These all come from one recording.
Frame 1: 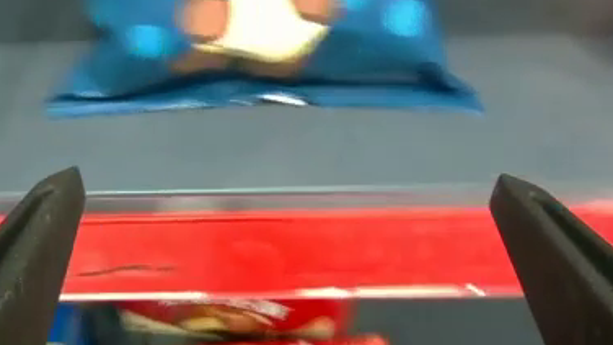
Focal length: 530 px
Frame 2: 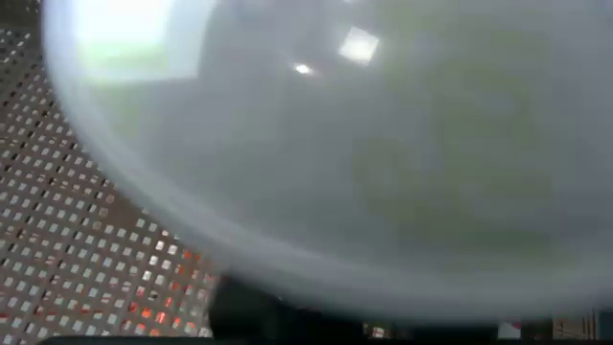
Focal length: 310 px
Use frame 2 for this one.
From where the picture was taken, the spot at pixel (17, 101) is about 28.6 centimetres away.
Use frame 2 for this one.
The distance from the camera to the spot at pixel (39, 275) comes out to 23.1 centimetres.
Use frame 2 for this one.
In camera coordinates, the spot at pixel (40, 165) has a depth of 26.4 centimetres.
